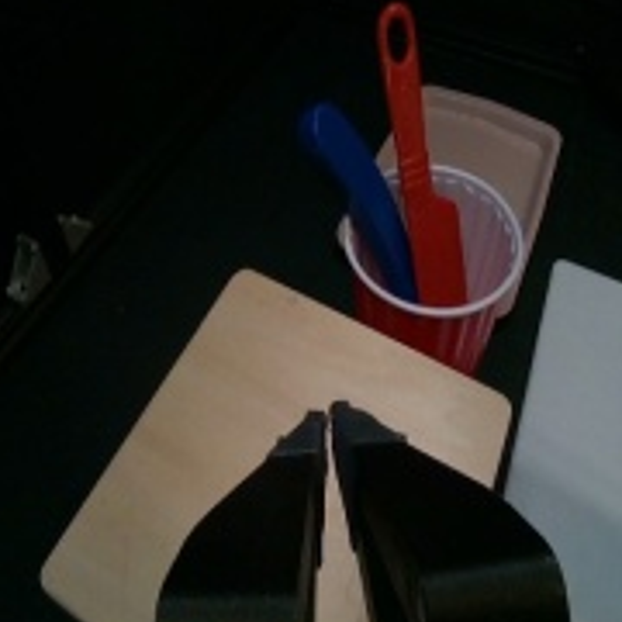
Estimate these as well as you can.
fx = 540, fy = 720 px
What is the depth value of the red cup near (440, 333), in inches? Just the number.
10.7
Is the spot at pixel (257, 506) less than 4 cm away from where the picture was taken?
No
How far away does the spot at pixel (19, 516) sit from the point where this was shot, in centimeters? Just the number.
33.4
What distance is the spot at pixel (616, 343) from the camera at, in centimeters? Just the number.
38.2
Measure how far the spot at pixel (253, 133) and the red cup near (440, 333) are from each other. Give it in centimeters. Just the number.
33.0
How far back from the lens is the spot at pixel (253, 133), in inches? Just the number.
21.4
